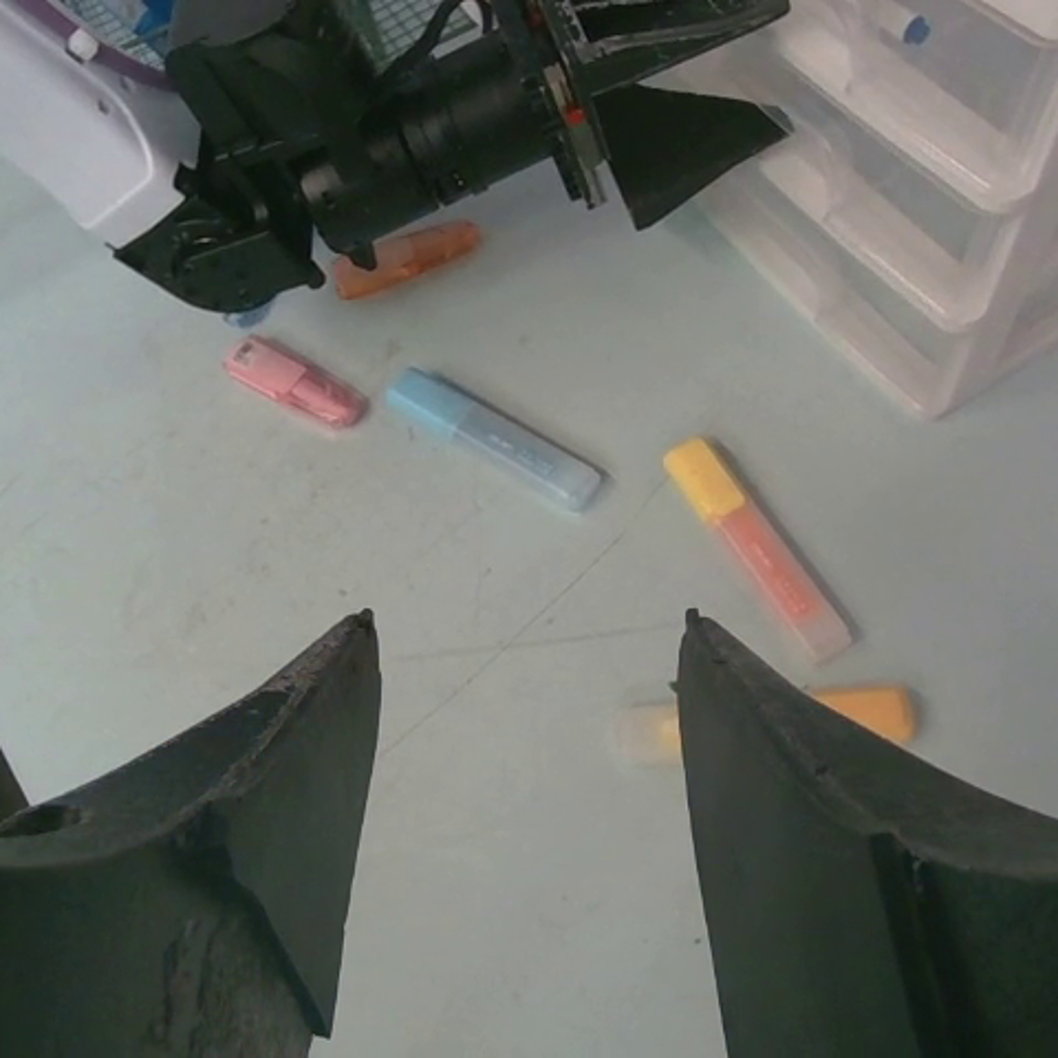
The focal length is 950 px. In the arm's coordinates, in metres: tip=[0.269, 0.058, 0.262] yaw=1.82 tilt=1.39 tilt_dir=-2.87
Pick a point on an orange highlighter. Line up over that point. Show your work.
Orange highlighter: at (732, 516)
Going straight down, the gripper lands at: (624, 875)
Offset right in the picture ~ 0.056 m
Offset up in the picture ~ 0.146 m
Picture right, in the arm's axes = (cos(yaw), sin(yaw)) = (cos(1.82), sin(1.82)) = (-0.247, 0.969)
Picture up, in the arm's axes = (-sin(yaw), cos(yaw)) = (-0.969, -0.247)
Move = offset right * picture right + offset up * picture up = 0.056 * (-0.247, 0.969) + 0.146 * (-0.969, -0.247) = (-0.155, 0.018) m
New position = tip + move = (0.269, 0.058) + (-0.155, 0.018) = (0.114, 0.076) m
Length of the move = sqrt((-0.155)**2 + 0.018**2) = 0.156 m
Lined up to begin with (within 0.02 m)? 0.156 >= 0.02, so no
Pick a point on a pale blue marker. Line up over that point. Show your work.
Pale blue marker: at (422, 395)
Going straight down, the gripper lands at: (624, 875)
Offset right in the picture ~ -0.087 m
Offset up in the picture ~ 0.225 m
Picture right, in the arm's axes = (cos(yaw), sin(yaw)) = (cos(1.82), sin(1.82)) = (-0.247, 0.969)
Picture up, in the arm's axes = (-sin(yaw), cos(yaw)) = (-0.969, -0.247)
Move = offset right * picture right + offset up * picture up = -0.087 * (-0.247, 0.969) + 0.225 * (-0.969, -0.247) = (-0.197, -0.140) m
New position = tip + move = (0.269, 0.058) + (-0.197, -0.140) = (0.072, -0.082) m
Length of the move = sqrt((-0.197)**2 + (-0.140)**2) = 0.242 m
Lined up to begin with (within 0.02 m)? 0.242 >= 0.02, so no
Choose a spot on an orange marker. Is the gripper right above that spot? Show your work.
Orange marker: at (428, 247)
Going straight down, the gripper lands at: (624, 875)
Offset right in the picture ~ -0.091 m
Offset up in the picture ~ 0.329 m
Picture right, in the arm's axes = (cos(yaw), sin(yaw)) = (cos(1.82), sin(1.82)) = (-0.247, 0.969)
Picture up, in the arm's axes = (-sin(yaw), cos(yaw)) = (-0.969, -0.247)
Move = offset right * picture right + offset up * picture up = -0.091 * (-0.247, 0.969) + 0.329 * (-0.969, -0.247) = (-0.296, -0.169) m
New position = tip + move = (0.269, 0.058) + (-0.296, -0.169) = (-0.027, -0.111) m
Length of the move = sqrt((-0.296)**2 + (-0.169)**2) = 0.341 m
Lined up (within 0.02 m)? 0.341 >= 0.02, so no
